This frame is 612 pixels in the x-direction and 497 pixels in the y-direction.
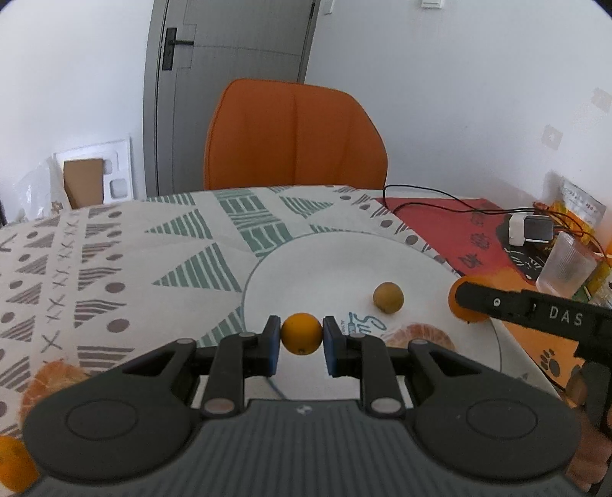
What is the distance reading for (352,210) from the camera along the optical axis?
1.329 feet

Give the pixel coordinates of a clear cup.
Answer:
(565,267)

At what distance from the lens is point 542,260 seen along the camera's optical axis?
438mm

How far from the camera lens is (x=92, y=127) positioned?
1.034m

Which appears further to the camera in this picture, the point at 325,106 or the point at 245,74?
the point at 245,74

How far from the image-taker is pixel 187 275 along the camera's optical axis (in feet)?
0.789

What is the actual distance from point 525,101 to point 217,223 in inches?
31.64

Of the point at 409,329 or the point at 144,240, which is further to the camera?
the point at 144,240

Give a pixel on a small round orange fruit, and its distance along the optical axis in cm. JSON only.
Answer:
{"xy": [300, 333], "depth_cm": 13.2}

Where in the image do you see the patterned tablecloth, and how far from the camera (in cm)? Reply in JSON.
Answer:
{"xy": [114, 267], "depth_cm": 22.7}

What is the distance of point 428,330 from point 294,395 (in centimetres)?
12.6

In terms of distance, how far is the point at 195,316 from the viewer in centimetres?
20.6

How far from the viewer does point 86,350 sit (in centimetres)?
15.4

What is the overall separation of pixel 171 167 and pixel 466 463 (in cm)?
163.5

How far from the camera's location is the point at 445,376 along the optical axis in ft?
0.221

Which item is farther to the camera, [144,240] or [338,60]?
[338,60]

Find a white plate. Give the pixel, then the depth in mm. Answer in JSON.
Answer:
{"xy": [337, 263], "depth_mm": 260}

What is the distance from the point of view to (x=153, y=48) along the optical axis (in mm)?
953

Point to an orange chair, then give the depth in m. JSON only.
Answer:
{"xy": [294, 133], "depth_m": 0.655}

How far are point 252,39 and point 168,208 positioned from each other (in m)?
1.354

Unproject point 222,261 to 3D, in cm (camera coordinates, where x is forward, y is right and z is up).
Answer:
(26.4, -7.8, -0.4)

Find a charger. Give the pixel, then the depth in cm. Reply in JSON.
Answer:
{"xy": [529, 227], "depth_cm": 42.3}

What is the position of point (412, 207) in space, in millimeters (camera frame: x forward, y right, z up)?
(478, 191, 87)
